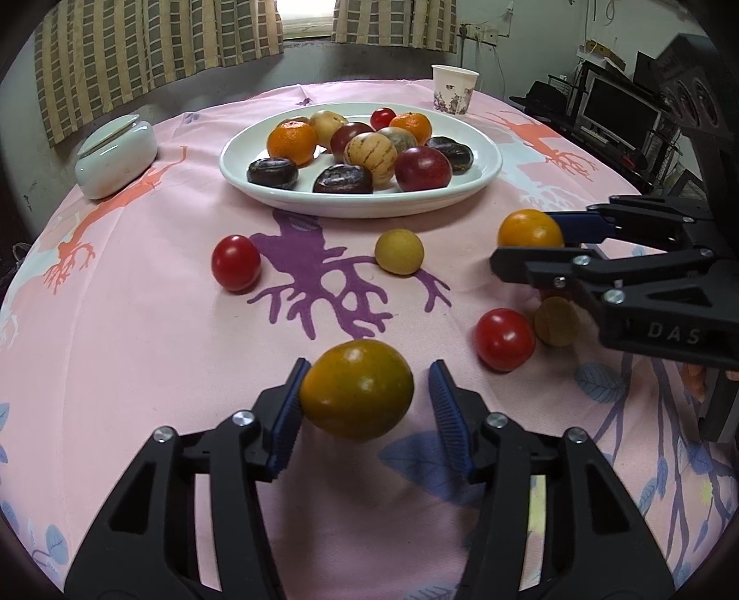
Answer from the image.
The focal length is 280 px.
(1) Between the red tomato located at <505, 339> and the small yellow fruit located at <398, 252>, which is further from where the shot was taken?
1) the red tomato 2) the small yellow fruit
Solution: 2)
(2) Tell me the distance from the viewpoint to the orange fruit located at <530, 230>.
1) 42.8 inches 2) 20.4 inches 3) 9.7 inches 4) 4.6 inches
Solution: 4)
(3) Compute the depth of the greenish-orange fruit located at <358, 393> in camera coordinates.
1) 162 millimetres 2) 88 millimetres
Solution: 2)
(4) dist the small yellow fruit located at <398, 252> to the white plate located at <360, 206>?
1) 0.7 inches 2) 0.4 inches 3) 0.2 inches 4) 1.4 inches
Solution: 4)
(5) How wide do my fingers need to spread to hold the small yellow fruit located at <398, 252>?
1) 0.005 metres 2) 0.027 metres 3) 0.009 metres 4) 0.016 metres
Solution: 2)
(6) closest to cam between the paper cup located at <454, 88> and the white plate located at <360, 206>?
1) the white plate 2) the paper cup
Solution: 1)
